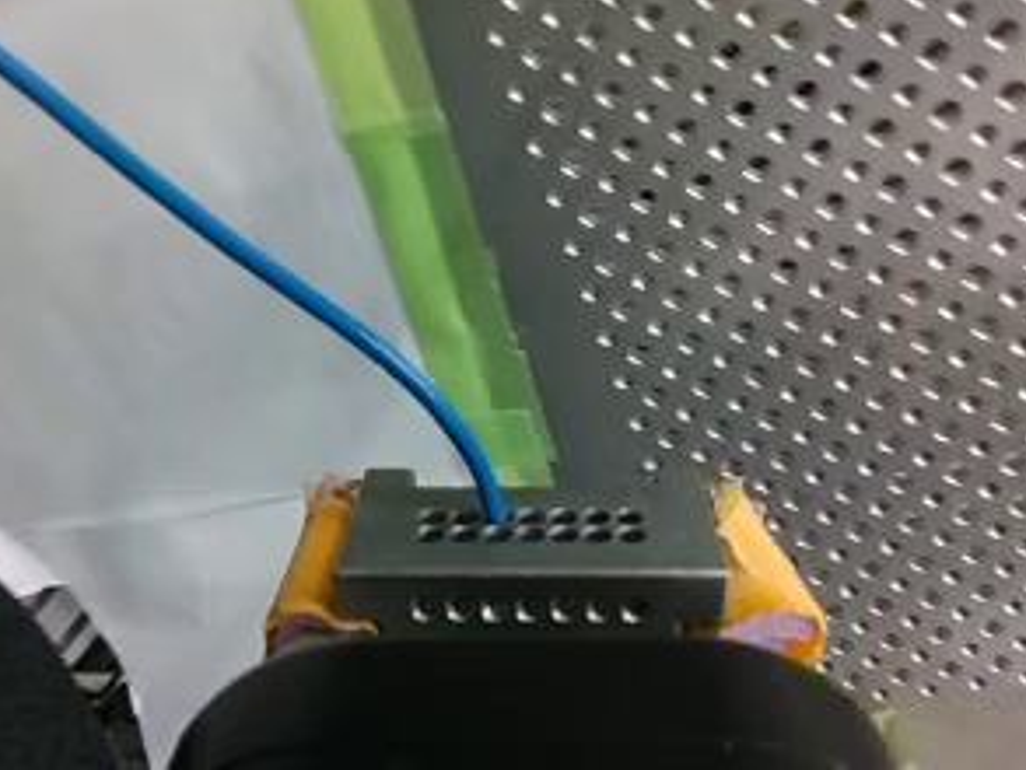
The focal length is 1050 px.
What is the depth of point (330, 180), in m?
0.402
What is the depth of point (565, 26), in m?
0.352
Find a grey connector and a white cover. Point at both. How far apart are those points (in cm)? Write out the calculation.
Grey connector: pixel (534, 582), depth: about 10.9 cm
White cover: pixel (26, 334), depth: about 48.7 cm
Gap in the image plane: about 22.9 cm
Depth gap = 48.7 - 10.9 = 37.8 cm
Distance = sqrt(gap in the image plane^2 + depth gap^2) = sqrt(22.9^2 + 37.8^2) = 44.2 cm
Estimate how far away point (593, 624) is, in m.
0.110
